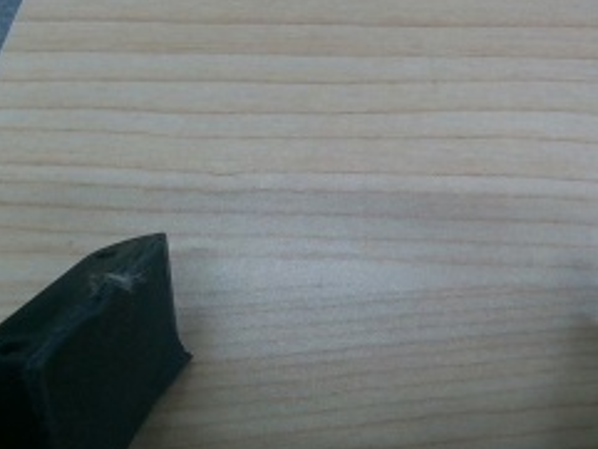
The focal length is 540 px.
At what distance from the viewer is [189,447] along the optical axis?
0.091 metres

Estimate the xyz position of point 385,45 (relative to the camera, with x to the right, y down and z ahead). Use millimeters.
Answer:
(22, -44, 132)

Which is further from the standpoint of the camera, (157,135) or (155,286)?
(157,135)

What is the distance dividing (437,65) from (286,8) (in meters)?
0.042

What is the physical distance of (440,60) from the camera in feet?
0.422

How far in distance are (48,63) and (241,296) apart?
8.0cm

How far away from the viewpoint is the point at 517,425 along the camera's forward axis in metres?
0.087

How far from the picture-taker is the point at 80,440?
0.067 meters

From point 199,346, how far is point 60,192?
0.047 metres

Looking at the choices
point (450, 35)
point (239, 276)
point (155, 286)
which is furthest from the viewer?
point (450, 35)

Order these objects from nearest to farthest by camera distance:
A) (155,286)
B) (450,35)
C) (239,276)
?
(155,286), (239,276), (450,35)

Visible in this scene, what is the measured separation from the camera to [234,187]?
0.116 meters

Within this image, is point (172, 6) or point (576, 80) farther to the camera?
point (172, 6)

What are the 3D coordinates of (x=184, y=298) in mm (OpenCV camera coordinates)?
(-21, 14, 105)

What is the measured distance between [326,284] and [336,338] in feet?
0.036

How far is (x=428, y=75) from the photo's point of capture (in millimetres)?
127

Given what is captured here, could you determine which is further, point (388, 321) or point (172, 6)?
point (172, 6)

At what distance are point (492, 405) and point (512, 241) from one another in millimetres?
33

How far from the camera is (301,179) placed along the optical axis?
0.115 m

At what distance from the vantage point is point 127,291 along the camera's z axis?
0.077 meters

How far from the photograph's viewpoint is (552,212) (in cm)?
10.6

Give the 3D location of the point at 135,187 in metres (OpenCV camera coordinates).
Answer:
(-0.034, -0.008, 0.118)

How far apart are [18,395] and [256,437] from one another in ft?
0.136
